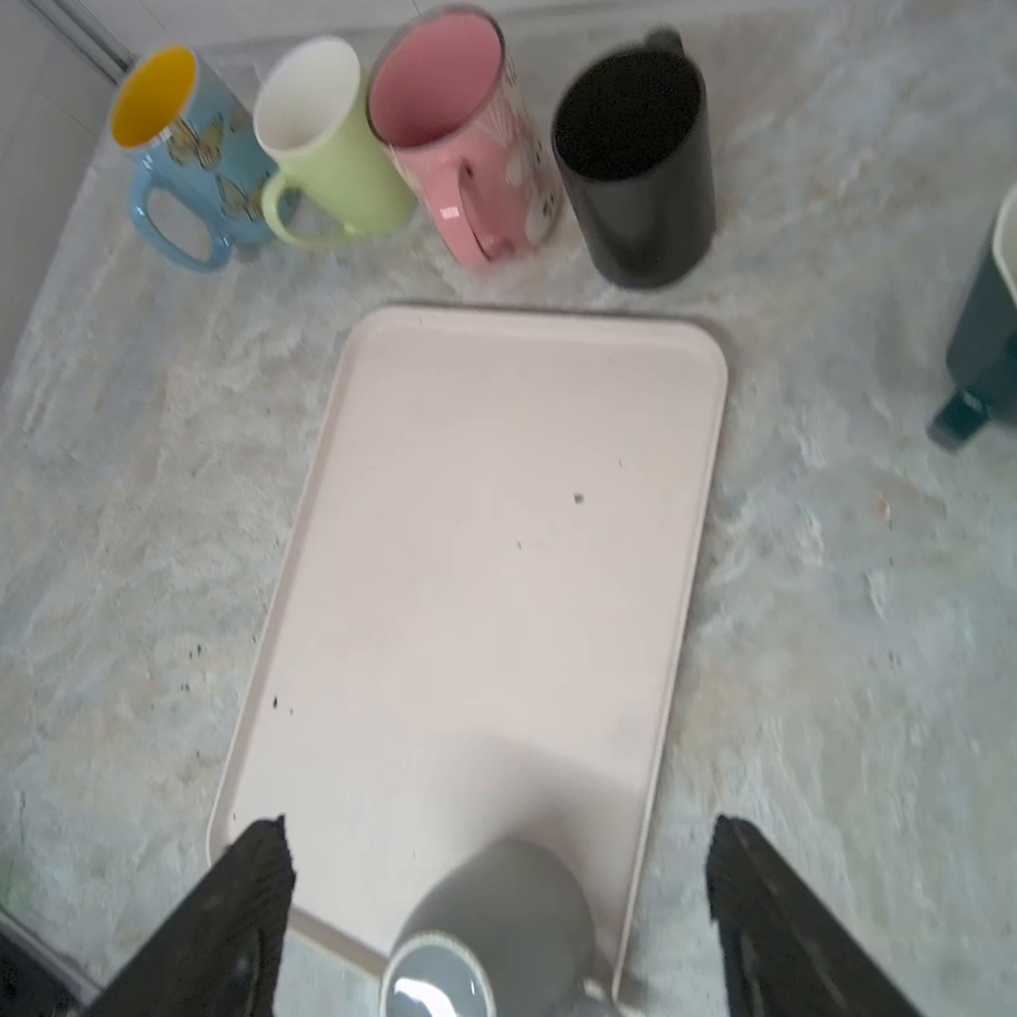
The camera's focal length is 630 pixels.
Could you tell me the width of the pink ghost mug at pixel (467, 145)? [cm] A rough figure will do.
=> 8 centimeters wide.
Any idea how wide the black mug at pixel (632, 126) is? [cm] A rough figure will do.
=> Looks like 8 centimeters.
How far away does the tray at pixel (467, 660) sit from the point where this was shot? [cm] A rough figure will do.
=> The depth is 39 centimeters.
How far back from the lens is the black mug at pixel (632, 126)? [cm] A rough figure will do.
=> Around 36 centimeters.
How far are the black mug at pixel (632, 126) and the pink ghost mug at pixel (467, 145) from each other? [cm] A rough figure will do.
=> Best guess: 10 centimeters.
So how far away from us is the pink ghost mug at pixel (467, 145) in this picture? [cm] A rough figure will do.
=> I'd estimate 34 centimeters.
